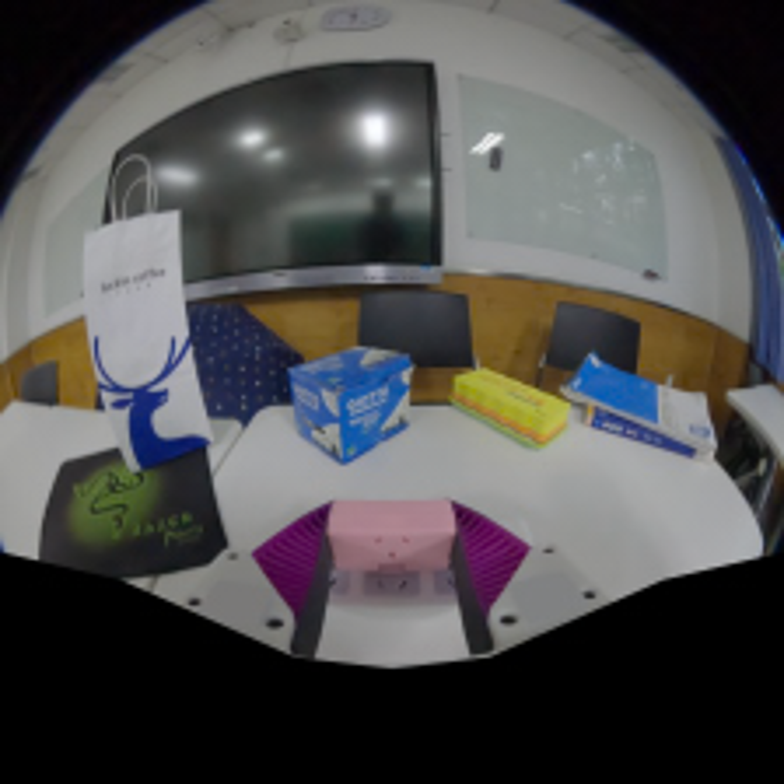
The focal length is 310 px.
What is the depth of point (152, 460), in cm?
27.0
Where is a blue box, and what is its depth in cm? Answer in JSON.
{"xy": [348, 404], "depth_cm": 29.7}
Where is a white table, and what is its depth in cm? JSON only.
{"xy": [596, 474], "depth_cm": 28.3}
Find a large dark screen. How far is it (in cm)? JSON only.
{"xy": [295, 173], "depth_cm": 96.6}
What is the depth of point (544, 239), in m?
1.245
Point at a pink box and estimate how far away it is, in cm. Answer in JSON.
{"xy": [390, 544], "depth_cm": 13.0}
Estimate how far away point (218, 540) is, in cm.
20.4
